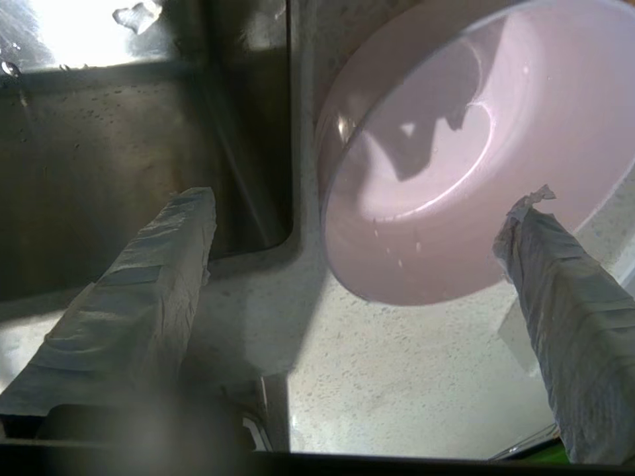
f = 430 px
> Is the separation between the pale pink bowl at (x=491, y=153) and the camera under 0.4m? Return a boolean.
True
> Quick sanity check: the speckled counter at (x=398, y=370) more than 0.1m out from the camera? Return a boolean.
True
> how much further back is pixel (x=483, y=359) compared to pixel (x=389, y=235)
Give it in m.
0.167m
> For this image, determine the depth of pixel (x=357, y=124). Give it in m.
0.117m
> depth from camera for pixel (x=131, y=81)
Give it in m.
0.318m
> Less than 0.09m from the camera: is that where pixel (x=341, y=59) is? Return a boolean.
False
